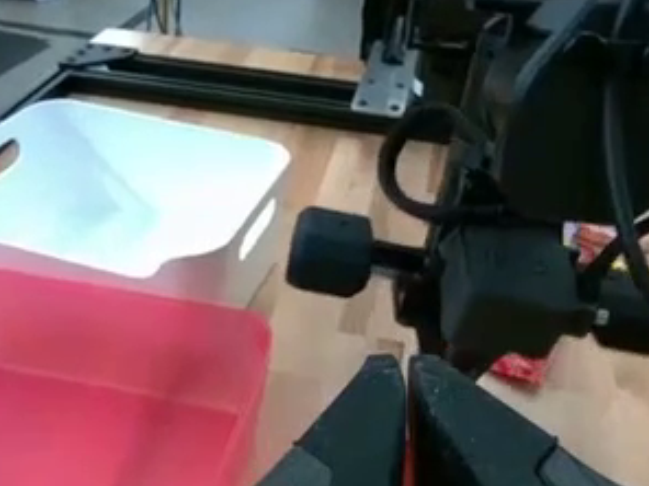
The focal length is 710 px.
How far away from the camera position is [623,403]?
0.414m

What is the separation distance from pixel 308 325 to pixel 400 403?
37.3cm

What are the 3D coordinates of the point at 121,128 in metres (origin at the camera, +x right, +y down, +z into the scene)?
(-0.145, -0.082, 0.514)

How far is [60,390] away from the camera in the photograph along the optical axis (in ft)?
1.307

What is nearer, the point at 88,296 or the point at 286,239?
the point at 88,296

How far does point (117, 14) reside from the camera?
3.452 metres

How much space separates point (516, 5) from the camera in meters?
0.271

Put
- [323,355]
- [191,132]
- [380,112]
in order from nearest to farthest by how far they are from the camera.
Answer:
[323,355] → [191,132] → [380,112]

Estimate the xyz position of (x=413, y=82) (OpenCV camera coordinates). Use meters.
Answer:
(0.091, -0.164, 0.729)

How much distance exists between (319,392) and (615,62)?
254 millimetres

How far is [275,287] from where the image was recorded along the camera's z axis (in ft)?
1.593

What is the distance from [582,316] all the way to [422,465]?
210mm

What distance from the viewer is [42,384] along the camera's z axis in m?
0.402

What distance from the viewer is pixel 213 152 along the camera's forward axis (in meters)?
0.499

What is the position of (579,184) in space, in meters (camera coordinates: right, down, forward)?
(0.087, -0.020, 0.239)

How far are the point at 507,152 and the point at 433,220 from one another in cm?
8.6

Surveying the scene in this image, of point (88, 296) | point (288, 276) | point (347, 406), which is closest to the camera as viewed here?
point (347, 406)

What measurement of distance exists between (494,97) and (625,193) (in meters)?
0.059

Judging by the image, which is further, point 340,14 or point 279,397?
point 340,14

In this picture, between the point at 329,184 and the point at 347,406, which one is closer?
the point at 347,406

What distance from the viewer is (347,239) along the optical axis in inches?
13.30

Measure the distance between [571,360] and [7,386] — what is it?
1.101ft

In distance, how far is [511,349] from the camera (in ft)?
0.958
